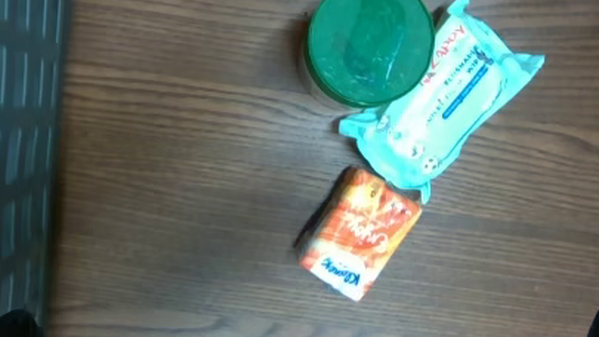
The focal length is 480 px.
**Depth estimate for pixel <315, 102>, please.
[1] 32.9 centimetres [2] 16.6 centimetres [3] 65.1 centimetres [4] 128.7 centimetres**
[1] 32.9 centimetres

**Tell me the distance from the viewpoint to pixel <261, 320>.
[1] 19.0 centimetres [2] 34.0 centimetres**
[2] 34.0 centimetres

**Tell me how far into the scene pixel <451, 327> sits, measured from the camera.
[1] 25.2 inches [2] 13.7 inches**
[2] 13.7 inches

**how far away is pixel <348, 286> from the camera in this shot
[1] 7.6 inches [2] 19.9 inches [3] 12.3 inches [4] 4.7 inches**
[3] 12.3 inches

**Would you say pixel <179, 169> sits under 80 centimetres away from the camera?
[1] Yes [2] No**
[1] Yes

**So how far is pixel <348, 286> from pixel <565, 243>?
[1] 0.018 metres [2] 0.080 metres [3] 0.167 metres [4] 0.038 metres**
[3] 0.167 metres

